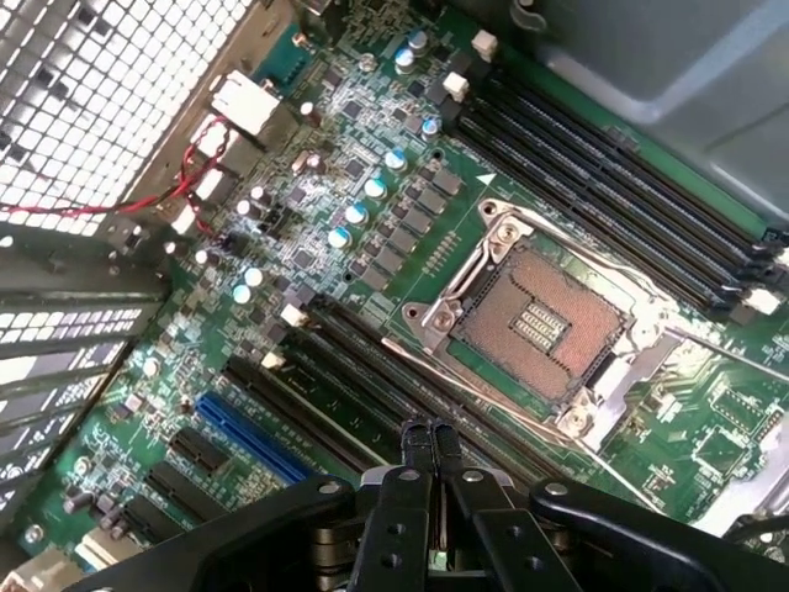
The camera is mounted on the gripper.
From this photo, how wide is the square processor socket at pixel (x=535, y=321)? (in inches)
Approximately 2.3 inches.
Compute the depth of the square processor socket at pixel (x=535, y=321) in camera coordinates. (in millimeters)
It's about 207 millimeters away.
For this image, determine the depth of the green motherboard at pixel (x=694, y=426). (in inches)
8.0 inches from the camera.
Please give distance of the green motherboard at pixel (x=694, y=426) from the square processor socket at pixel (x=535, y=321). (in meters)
Best guess: 0.080 meters.
